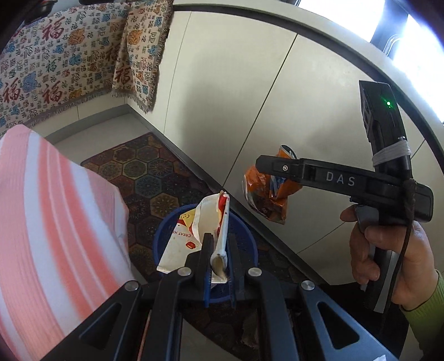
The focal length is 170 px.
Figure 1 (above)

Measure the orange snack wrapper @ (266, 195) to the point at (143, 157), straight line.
79.0 cm

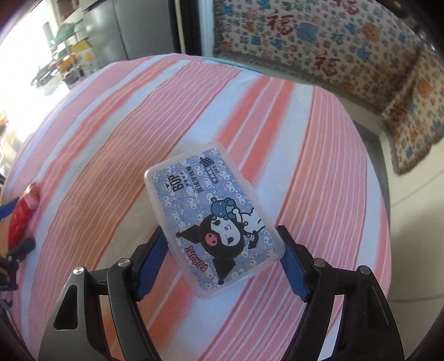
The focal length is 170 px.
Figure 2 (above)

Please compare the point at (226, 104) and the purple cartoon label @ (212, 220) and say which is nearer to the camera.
the purple cartoon label @ (212, 220)

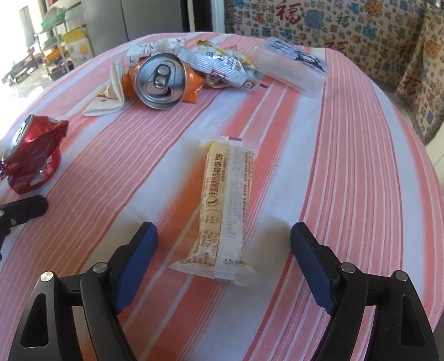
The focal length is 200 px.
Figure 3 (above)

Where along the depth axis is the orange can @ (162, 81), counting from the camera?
16.2 cm

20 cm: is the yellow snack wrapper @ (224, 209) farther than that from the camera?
no

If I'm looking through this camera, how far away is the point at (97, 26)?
87.0 cm

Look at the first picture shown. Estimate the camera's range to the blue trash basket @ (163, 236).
37.3 cm

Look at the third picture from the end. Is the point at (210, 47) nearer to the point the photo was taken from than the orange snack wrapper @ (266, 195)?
no

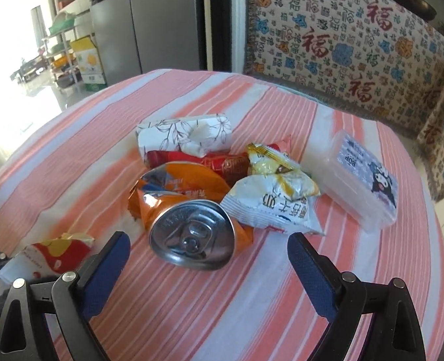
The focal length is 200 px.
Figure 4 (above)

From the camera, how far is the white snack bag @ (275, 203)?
11.3 cm

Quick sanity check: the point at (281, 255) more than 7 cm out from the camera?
yes

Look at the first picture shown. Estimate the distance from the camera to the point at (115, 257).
11.5 cm

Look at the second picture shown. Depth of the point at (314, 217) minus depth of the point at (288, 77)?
-56.3 cm

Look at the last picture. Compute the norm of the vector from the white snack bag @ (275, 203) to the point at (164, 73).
33.2 cm

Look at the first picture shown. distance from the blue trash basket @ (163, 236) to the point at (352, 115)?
54.3 cm

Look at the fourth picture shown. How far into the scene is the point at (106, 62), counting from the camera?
103.4 cm

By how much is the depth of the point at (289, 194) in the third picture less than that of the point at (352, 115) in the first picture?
17.3 cm

